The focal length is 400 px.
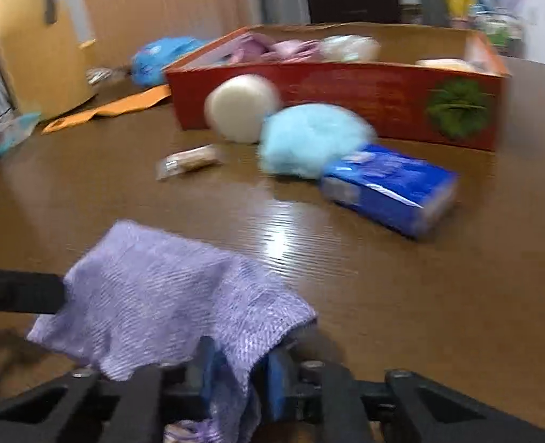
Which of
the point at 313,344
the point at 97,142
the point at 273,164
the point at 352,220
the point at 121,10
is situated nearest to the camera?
the point at 313,344

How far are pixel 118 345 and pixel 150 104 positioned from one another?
43.0 cm

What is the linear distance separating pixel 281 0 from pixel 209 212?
13.883 feet

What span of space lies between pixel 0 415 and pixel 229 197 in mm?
247

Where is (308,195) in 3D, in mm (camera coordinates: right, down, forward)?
(26, -19, 288)

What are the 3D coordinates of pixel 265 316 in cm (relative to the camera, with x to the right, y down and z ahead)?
(-0.2, 3.4, 14.3)

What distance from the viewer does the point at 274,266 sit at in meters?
0.233

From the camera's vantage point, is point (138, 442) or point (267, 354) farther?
point (267, 354)

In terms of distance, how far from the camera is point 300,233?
0.254m

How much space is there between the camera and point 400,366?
169mm

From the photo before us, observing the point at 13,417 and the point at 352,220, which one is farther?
the point at 352,220

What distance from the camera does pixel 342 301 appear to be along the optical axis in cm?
20.6

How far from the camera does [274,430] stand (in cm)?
13.9

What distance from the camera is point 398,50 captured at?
491 millimetres

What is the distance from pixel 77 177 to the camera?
375 millimetres

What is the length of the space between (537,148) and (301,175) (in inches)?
9.30

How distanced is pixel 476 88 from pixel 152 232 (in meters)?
0.274

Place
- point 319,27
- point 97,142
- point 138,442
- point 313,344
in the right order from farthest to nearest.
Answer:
point 319,27, point 97,142, point 313,344, point 138,442

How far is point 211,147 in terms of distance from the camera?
1.140 feet

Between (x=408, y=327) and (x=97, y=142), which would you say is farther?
(x=97, y=142)

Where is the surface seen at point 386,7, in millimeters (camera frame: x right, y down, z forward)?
(1387, -2538, 4104)

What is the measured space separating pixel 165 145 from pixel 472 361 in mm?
345

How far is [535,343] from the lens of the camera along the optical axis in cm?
16.4
